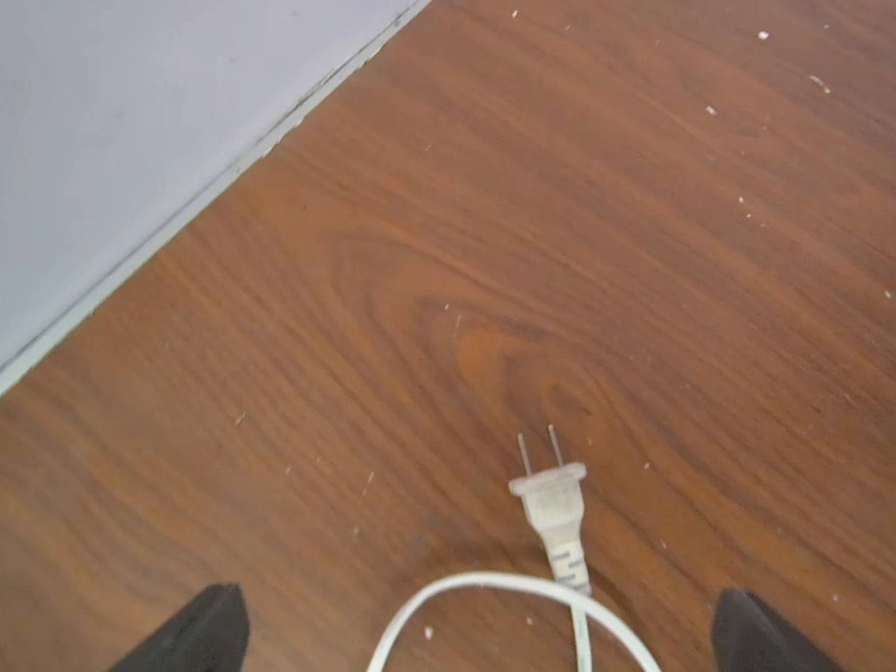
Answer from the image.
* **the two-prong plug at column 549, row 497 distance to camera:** 192 millimetres
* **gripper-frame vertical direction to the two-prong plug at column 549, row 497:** down
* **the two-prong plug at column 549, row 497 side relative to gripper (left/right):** right
